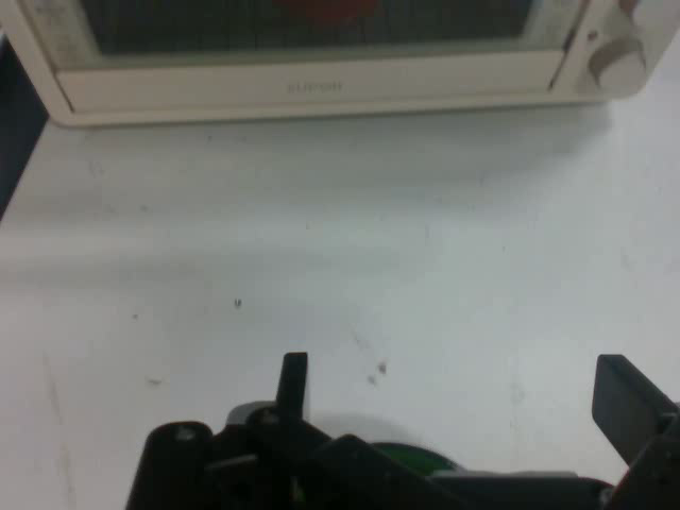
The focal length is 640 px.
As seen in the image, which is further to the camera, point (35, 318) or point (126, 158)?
point (126, 158)

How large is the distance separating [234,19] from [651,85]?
15.40 inches

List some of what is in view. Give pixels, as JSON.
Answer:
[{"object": "green bowl", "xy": [408, 459]}]

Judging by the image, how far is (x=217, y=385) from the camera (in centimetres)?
46.0

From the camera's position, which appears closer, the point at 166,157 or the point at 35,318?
the point at 35,318

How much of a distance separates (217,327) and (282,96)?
0.643ft

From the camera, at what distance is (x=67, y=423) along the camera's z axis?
1.462 feet

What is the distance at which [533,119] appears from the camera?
0.583 m

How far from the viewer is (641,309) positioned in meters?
0.493

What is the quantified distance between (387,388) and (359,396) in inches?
0.82

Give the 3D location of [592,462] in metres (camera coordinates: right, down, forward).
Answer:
(0.170, 0.141, 0.438)

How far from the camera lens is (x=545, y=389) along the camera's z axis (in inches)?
18.19

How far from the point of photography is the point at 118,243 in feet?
1.688

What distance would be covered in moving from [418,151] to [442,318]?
0.159m

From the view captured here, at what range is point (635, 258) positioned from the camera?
514 millimetres

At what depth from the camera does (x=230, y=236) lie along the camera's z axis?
519mm

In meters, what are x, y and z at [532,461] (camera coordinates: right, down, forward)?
(0.130, 0.141, 0.438)

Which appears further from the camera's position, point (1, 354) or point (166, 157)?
point (166, 157)
